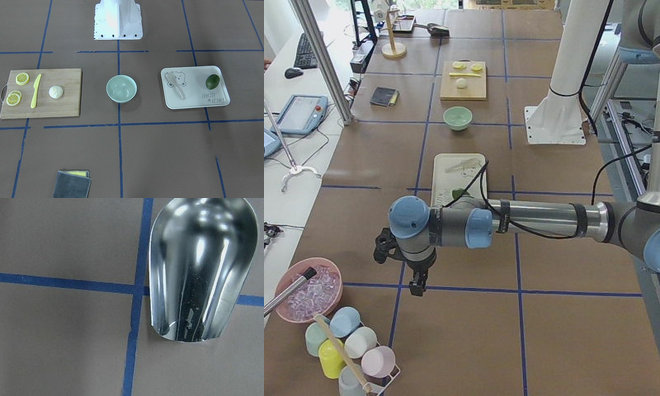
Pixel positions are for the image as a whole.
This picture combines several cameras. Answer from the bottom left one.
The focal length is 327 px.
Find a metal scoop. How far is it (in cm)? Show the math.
Pixel: (203, 259)
Edges: (148, 244), (253, 256)
Size in the image = sqrt((253 - 148)**2 + (256 - 244)**2) = 106 px
Physical size ~ 9.7 cm
Distance from the camera = focal length * physical size / size in the image = 327 * 9.7 / 106 = 29.9 cm
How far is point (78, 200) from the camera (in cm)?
35.6
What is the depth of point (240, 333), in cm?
34.2
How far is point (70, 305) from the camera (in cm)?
35.7
